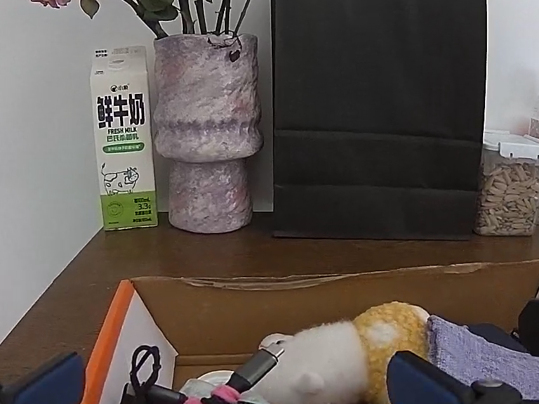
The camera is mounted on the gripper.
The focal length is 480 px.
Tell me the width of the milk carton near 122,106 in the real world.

70 mm.

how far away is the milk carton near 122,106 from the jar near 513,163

494 mm.

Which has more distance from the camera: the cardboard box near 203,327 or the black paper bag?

The black paper bag.

